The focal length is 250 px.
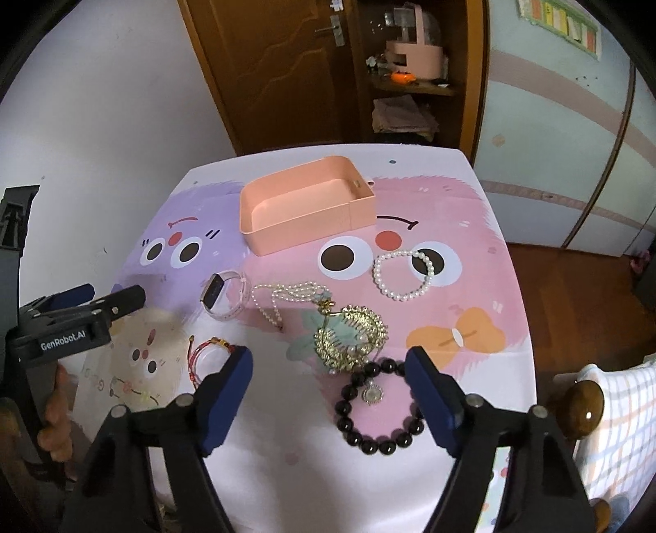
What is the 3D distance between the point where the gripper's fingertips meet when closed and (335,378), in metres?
0.114

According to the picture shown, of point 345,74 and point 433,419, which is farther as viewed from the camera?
point 345,74

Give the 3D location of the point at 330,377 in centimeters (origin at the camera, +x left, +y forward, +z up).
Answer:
(-0.2, 23.0, -9.2)

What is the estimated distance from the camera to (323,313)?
26.7cm

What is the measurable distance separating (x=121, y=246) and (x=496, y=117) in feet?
4.745

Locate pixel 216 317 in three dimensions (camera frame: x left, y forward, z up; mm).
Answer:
(138, 286, -43)

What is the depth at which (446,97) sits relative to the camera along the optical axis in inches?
26.67

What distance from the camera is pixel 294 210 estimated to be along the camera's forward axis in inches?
14.55

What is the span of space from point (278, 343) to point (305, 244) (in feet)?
0.455

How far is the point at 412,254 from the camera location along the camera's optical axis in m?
0.293

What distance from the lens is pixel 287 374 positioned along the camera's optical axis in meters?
0.237

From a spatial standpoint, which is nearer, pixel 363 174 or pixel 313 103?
pixel 363 174

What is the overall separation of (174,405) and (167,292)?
0.322m

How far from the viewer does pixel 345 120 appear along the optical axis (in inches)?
49.52

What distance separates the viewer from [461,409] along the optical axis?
0.066 m

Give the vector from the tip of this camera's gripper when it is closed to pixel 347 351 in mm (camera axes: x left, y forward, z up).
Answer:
(-17, 109, -31)

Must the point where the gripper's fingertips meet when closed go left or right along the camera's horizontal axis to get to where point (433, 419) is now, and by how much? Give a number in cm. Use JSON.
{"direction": "right", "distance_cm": 3.7}

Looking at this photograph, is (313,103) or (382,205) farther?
(313,103)

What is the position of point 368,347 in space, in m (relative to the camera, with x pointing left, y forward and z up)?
(-0.039, 0.235, -0.063)

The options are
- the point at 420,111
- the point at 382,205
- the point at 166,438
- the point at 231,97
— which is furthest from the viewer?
the point at 231,97

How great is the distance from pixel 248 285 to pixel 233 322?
0.052 m

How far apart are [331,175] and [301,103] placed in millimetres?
1178

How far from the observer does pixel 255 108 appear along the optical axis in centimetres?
120.7

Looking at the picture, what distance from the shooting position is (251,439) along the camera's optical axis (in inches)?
7.95

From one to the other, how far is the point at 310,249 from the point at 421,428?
0.245 m

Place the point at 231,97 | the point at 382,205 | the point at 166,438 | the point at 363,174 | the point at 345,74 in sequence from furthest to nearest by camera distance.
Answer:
the point at 231,97 → the point at 345,74 → the point at 363,174 → the point at 382,205 → the point at 166,438

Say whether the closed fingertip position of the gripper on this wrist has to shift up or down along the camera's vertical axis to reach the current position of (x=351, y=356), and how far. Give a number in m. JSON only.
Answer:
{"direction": "down", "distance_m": 0.035}
